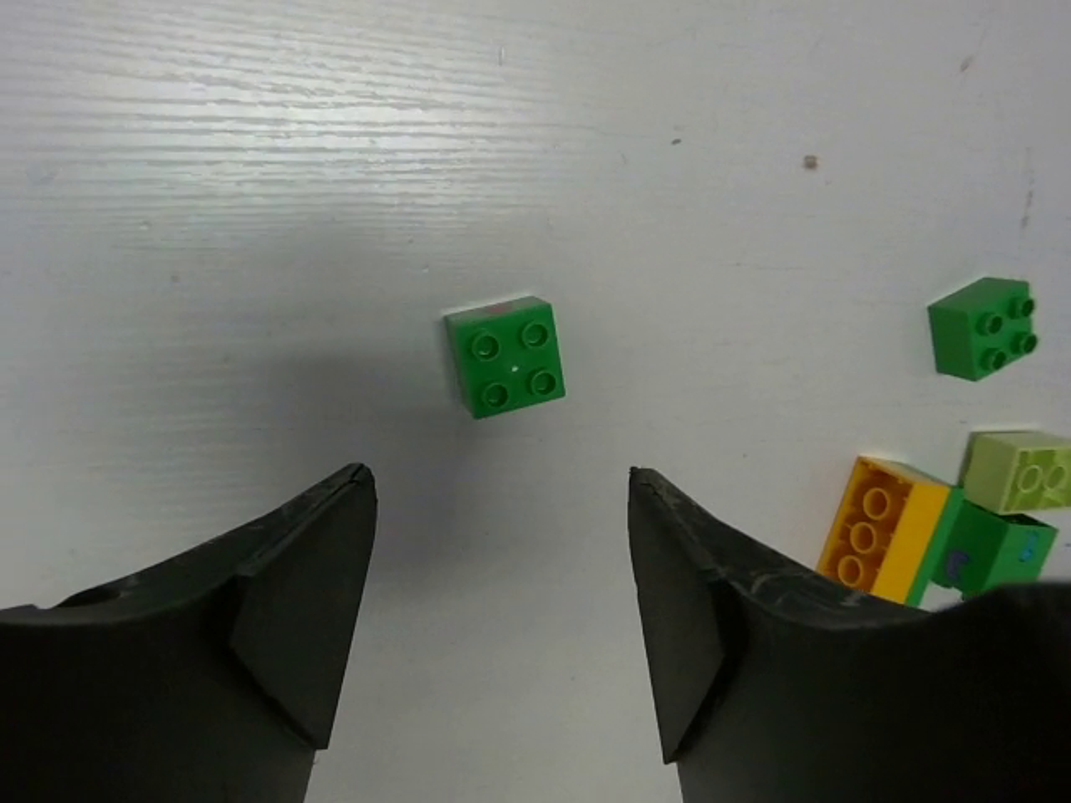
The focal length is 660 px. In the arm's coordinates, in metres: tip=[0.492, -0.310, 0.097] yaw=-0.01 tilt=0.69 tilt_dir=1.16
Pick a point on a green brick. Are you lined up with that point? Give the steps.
Green brick: pixel (504, 343)
Where the gripper would land, going straight down: (435, 397)
Error right in the image ≈ 0.019 m
Error up in the image ≈ 0.021 m
Image right, in the arm's axes = (cos(yaw), sin(yaw)) = (cos(-0.01), sin(-0.01)) = (1.000, -0.010)
Image up, in the arm's axes = (-sin(yaw), cos(yaw)) = (0.010, 1.000)
Move = error right × image right + error up × image up = 0.019 × (1.000, -0.010) + 0.021 × (0.010, 1.000) = (0.019, 0.021) m
Goal = tip + move = (0.492, -0.310) + (0.019, 0.021) = (0.511, -0.289) m
Distance to move = √(0.019² + 0.021²) = 0.028 m
Lined up (within 0.02 m)? 0.028 ≥ 0.02, so no
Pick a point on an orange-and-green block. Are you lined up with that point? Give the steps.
Orange-and-green block: pixel (897, 514)
Where the gripper would land, going straight down: (435, 397)
Error right in the image ≈ 0.183 m
Error up in the image ≈ -0.055 m
Image right, in the arm's axes = (cos(yaw), sin(yaw)) = (cos(-0.01), sin(-0.01)) = (1.000, -0.010)
Image up, in the arm's axes = (-sin(yaw), cos(yaw)) = (0.010, 1.000)
Move = error right × image right + error up × image up = 0.183 × (1.000, -0.010) + (-0.055) × (0.010, 1.000) = (0.182, -0.057) m
Goal = tip + move = (0.492, -0.310) + (0.182, -0.057) = (0.674, -0.367) m
Distance to move = √(0.182² + (-0.057)²) = 0.191 m
Lined up (within 0.02 m)? 0.191 ≥ 0.02, so no
